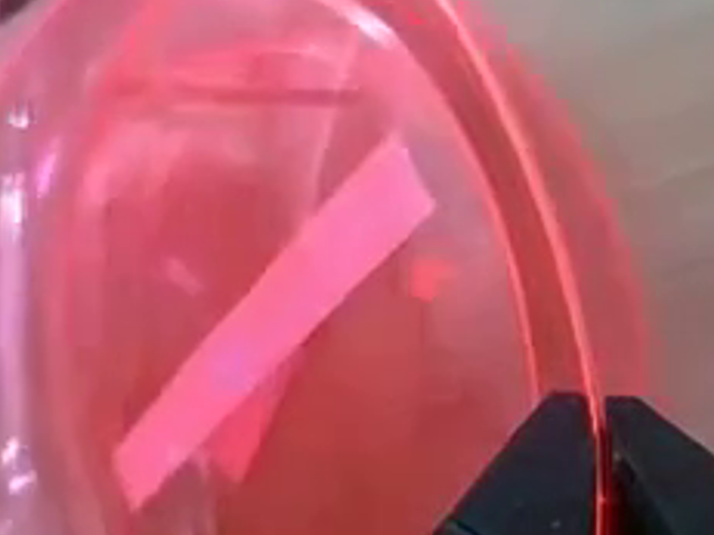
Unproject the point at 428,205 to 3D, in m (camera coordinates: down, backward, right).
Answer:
(-0.010, -0.165, 0.012)

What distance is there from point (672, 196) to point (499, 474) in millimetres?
75

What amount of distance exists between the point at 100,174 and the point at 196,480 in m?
0.063

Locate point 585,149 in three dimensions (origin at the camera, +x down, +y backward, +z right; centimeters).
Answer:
(-1.8, -14.9, 3.5)

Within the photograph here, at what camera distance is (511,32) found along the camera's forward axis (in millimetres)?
156

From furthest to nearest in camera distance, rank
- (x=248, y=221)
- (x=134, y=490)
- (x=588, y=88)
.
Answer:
(x=134, y=490) > (x=248, y=221) > (x=588, y=88)

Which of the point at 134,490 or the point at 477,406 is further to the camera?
the point at 134,490

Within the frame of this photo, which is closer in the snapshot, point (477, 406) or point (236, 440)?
point (477, 406)

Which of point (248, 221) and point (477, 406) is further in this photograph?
point (248, 221)

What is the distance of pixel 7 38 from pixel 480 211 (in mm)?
113

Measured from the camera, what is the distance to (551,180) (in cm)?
15.3

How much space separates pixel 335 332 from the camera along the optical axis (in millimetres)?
179

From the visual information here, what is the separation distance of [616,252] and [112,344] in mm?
109

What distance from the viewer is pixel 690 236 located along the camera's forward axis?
14.1cm

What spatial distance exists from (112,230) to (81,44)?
3.6cm

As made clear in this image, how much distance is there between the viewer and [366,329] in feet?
0.573

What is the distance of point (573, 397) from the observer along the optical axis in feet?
0.330

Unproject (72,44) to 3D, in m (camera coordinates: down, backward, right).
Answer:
(-0.043, -0.203, -0.053)

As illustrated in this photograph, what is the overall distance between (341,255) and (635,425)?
0.296 feet

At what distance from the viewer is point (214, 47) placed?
188mm

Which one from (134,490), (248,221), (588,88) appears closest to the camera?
(588,88)

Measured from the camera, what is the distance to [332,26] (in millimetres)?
173

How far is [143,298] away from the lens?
205 millimetres
